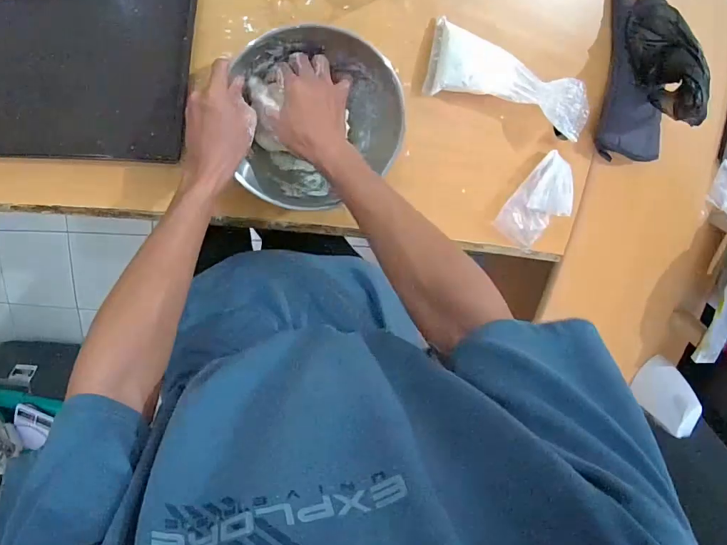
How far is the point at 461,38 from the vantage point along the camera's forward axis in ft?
1.711

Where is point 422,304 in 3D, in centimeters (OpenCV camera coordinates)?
(5.4, 2.8, 39.6)

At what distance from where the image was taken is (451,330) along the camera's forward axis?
38.3cm

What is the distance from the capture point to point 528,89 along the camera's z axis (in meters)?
0.549

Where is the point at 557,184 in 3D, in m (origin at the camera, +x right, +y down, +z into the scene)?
(0.322, -0.141, 0.659)

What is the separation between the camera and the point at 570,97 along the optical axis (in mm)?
567

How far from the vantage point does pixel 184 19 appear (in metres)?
0.452

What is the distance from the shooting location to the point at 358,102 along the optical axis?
54.4cm

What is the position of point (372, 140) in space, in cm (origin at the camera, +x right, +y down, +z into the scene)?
(1.5, -16.7, 54.1)

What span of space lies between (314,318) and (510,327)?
21.3cm

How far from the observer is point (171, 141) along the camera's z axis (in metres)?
0.498

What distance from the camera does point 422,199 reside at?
0.642 metres

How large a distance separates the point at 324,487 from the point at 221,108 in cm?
37.5

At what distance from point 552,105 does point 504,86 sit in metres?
0.079

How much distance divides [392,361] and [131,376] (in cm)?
20.7

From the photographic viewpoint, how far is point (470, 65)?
0.536 meters
